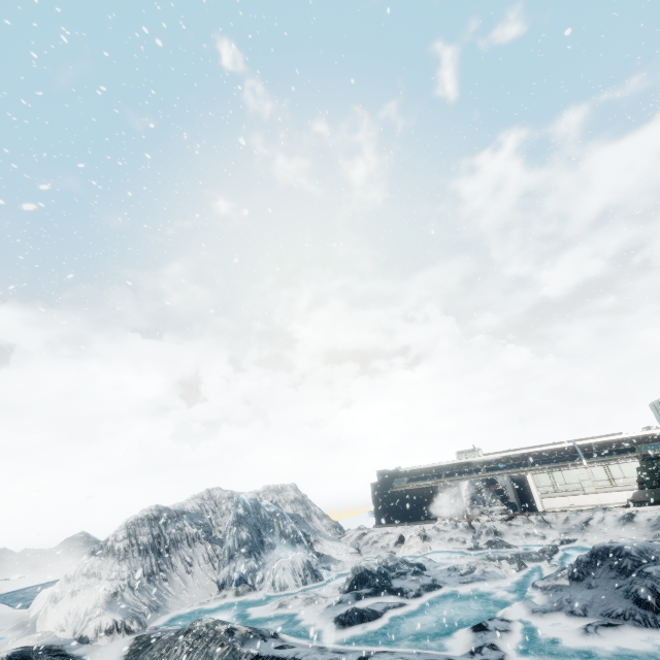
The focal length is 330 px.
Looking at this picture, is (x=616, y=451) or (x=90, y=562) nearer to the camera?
(x=90, y=562)

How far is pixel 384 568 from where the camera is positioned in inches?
648

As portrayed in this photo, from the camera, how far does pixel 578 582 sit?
12344mm

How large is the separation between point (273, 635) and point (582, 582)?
11576mm

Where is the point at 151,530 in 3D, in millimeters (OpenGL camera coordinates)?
(-11403, -12783, -21031)

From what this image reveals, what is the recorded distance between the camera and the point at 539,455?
92.8 ft

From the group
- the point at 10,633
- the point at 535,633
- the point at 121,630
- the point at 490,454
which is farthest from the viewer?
the point at 490,454

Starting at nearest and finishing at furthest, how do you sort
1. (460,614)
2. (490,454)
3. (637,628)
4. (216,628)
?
(637,628) → (216,628) → (460,614) → (490,454)

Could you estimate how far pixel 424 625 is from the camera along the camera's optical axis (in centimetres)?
1230

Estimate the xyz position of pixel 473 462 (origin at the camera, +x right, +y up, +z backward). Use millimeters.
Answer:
(13507, -12442, -30984)

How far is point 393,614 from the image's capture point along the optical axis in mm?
13109

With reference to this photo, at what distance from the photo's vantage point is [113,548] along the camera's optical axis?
1902 cm

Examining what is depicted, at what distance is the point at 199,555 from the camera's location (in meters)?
21.7

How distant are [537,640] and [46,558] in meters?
54.4

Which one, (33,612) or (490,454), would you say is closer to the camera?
(33,612)

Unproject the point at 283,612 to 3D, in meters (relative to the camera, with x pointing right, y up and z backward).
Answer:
(-2.13, -12.81, -14.99)

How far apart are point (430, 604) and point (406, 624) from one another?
1.84 meters

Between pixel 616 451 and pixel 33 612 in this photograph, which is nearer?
pixel 33 612

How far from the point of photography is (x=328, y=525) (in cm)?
2909

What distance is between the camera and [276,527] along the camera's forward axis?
25000 millimetres

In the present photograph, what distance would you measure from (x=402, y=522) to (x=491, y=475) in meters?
9.02

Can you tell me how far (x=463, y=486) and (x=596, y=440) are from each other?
449 inches

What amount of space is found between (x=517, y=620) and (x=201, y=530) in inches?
807
